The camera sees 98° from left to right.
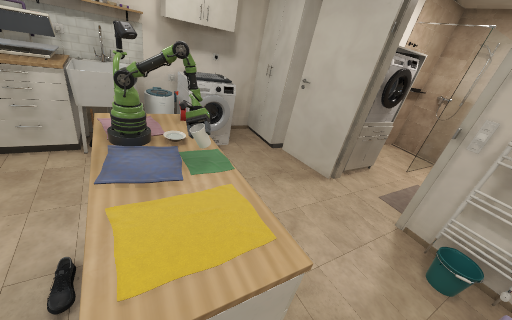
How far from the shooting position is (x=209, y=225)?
68.5 centimetres

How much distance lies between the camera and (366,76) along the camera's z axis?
2.342 metres

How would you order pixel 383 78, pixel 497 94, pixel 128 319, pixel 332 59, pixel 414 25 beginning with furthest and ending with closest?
pixel 414 25
pixel 332 59
pixel 383 78
pixel 497 94
pixel 128 319

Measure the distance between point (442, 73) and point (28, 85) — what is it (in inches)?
228.52

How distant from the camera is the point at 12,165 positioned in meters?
2.015

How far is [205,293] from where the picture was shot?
509mm

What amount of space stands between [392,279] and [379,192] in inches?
53.68

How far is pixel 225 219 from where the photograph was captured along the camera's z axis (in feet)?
2.361

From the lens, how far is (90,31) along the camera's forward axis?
92.28 inches

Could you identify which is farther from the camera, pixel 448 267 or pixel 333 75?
pixel 333 75

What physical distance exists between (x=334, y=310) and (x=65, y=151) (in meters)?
2.863

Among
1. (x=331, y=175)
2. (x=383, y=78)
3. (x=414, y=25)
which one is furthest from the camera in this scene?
(x=414, y=25)

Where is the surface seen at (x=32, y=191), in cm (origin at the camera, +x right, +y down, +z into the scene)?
(-179.6, 25.3, 180.0)

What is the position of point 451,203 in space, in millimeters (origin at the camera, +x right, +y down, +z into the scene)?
(1675, 373, 1920)

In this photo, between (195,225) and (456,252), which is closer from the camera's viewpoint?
(195,225)

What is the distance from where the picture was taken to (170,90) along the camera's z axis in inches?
119.12

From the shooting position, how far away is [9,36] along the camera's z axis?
2007mm

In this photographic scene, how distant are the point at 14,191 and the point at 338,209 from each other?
9.392 feet

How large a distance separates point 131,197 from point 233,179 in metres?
0.373

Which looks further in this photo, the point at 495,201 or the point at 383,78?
the point at 383,78

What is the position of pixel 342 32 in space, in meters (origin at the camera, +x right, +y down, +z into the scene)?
(0.947, -1.396, 2.454)

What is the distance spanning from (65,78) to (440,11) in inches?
197.14

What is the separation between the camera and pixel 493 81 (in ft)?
5.356
